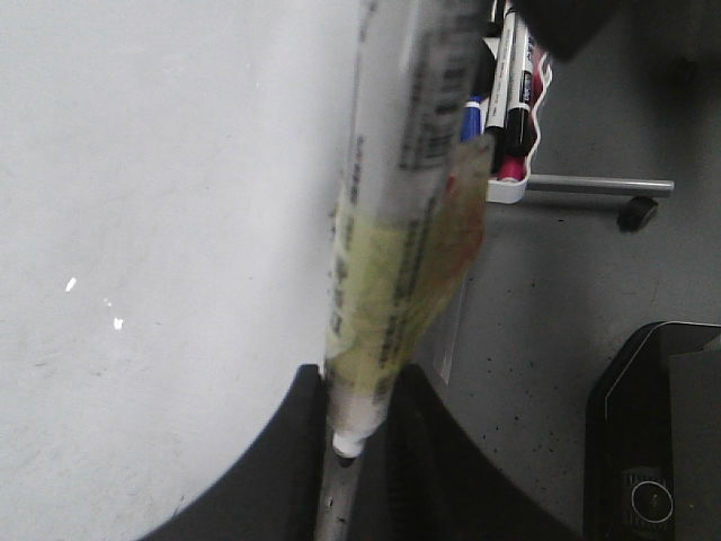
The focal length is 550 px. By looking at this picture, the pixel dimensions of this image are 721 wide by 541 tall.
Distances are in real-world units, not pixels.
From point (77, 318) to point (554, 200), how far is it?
3.459 ft

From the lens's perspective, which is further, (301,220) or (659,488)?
(659,488)

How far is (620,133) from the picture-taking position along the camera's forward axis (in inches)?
44.47

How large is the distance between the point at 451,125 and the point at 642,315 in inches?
41.20

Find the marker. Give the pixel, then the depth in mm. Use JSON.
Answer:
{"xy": [408, 214], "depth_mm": 75}

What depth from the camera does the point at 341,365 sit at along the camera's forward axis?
4.03 inches

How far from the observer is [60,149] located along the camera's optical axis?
16.6 centimetres

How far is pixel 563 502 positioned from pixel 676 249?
1.604 feet

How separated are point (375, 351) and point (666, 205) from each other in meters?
1.11

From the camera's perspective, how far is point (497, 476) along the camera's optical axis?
0.247ft

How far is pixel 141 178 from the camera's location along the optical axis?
0.18 meters

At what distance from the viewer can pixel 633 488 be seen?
0.74 metres

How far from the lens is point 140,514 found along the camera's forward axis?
0.16m

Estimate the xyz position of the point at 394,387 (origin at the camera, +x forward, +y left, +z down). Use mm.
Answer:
(101, -6, 25)

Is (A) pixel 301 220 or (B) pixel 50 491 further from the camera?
(A) pixel 301 220

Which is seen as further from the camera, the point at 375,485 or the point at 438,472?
the point at 375,485

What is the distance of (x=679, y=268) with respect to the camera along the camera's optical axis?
100.5 cm

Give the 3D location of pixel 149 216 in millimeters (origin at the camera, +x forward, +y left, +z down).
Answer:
(176, 67, -10)
